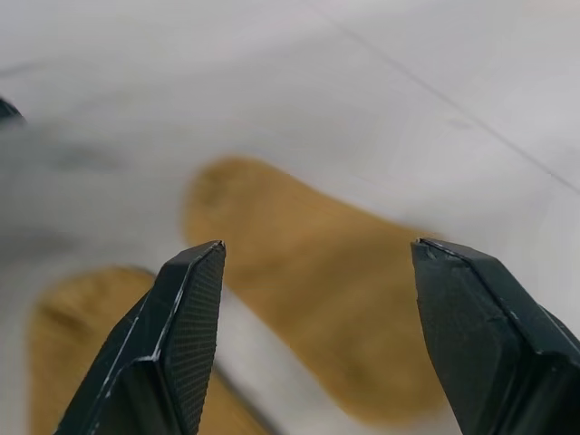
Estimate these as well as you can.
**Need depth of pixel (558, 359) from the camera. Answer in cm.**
About 5.6 centimetres

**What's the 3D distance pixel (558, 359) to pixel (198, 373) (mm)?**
About 64 millimetres

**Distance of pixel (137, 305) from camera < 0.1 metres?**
Yes

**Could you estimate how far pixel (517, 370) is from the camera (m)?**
About 0.059 metres

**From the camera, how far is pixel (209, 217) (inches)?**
About 8.1 inches

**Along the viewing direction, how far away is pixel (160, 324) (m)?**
About 0.063 metres

